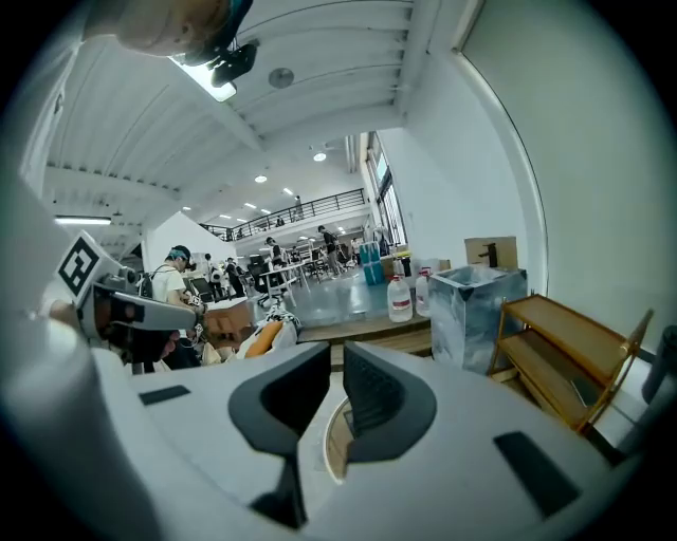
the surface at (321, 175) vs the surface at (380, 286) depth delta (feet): 10.0
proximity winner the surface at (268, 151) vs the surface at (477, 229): surface at (477, 229)
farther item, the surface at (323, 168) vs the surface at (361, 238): surface at (361, 238)
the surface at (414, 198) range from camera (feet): 7.1
